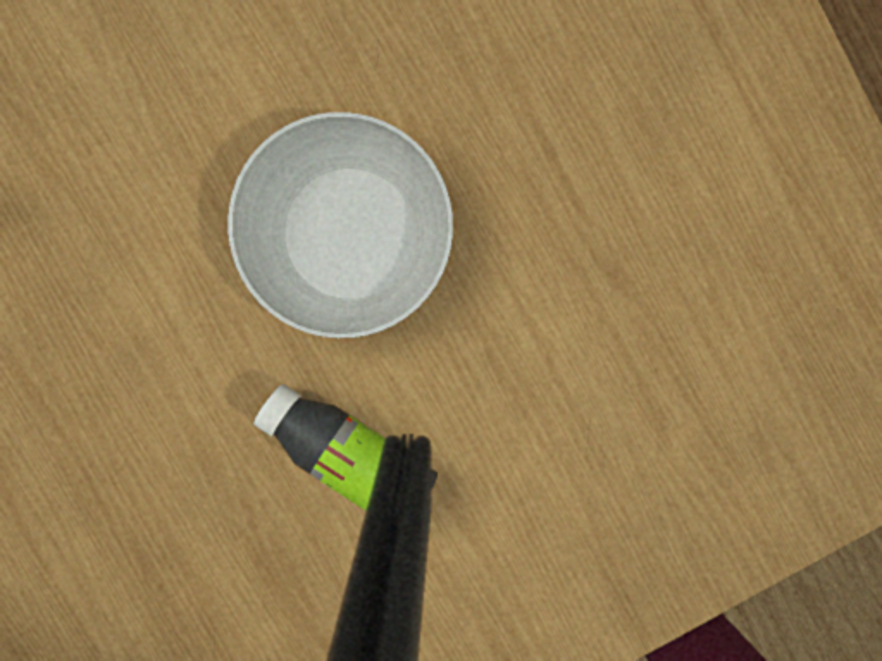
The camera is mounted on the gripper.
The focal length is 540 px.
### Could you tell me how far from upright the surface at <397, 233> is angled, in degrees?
90°.

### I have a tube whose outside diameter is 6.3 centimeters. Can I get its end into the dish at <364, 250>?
Yes.

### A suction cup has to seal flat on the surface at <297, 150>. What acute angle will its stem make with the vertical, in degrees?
58°.

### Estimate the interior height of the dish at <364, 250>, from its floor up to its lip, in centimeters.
3.4 centimeters.

